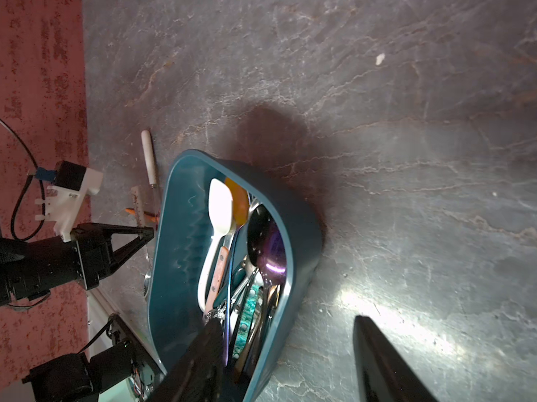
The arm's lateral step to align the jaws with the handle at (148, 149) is 0.220 metres left.
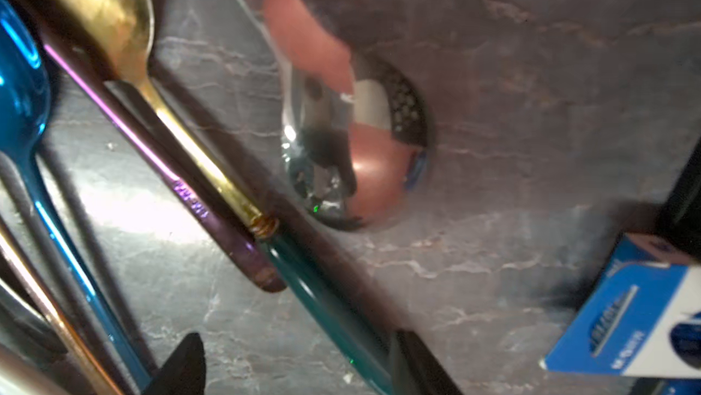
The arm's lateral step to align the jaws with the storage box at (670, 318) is 0.125 metres right.
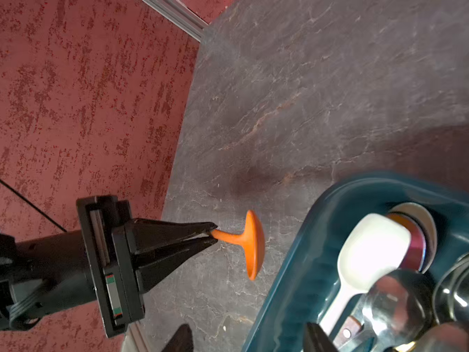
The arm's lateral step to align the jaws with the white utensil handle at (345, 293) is 0.082 metres right.
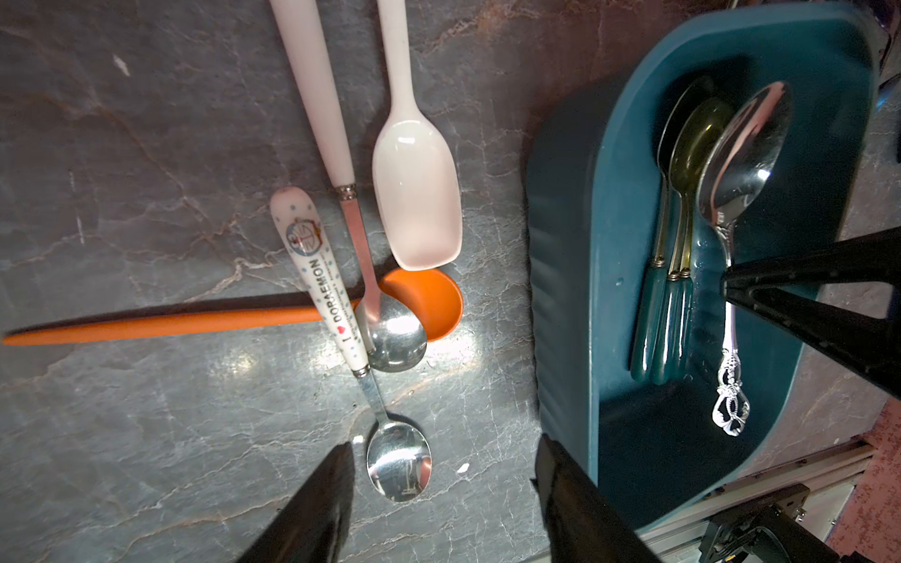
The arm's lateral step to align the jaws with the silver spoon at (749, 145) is 0.143 metres right.
